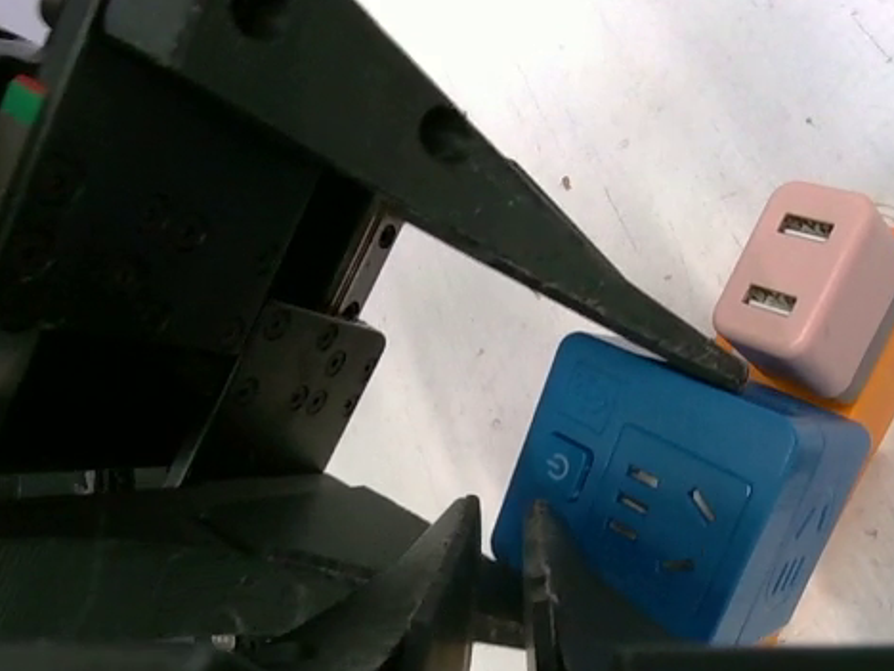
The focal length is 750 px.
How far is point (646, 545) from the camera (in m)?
0.16
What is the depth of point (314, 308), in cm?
16.3
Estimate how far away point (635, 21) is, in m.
0.31
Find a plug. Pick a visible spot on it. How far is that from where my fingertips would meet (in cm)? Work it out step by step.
Where the fingertips would meet: at (501, 517), depth: about 14.9 cm
Plug: at (700, 494), depth: about 15.0 cm
Forward = object depth - fingertip depth = 15.0 - 14.9 = 0.1 cm
Right of the fingertips: about 4.0 cm
Down from the fingertips: about -0.4 cm
Total distance = sqrt(forward^2 + right^2 + down^2) = sqrt(0.1^2 + 4.0^2 + (-0.4)^2) = 4.0 cm
